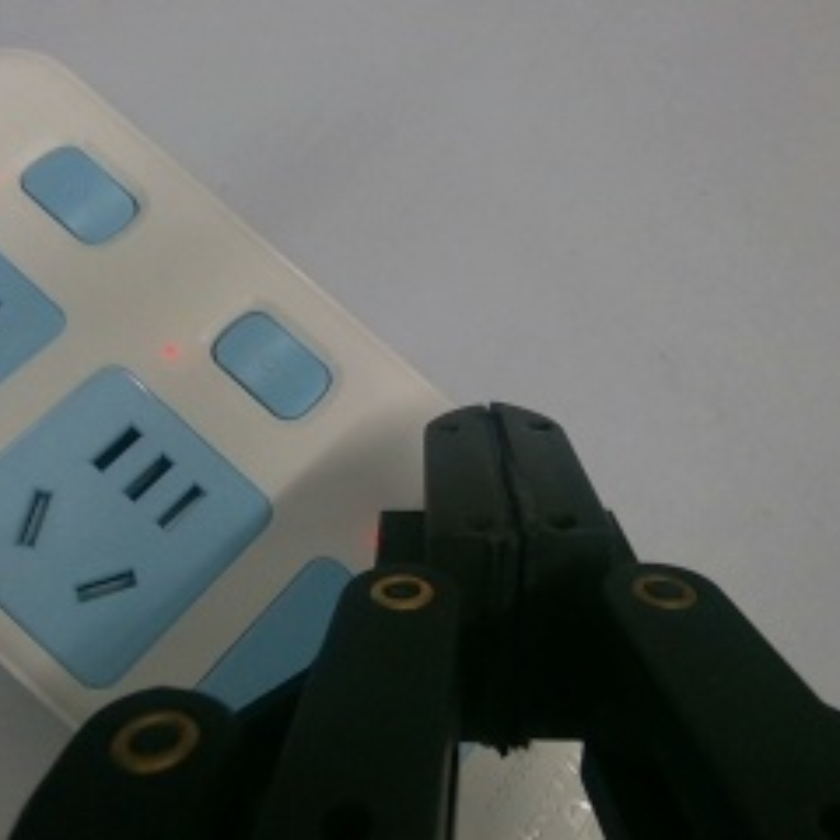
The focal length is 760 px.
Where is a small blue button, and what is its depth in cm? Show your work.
Pixel: (68, 183)
Opposite edges: (42, 158), (116, 232)
Apparent span = √((116 - 42)² + (232 - 158)²) = 105 px
Actual span ≈ 1.7 cm
Distance = focal length · actual span / apparent span = 760 · 1.7 / 105 = 12.3 cm
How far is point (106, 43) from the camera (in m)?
0.166
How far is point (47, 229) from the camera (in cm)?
11.7
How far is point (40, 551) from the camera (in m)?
0.103
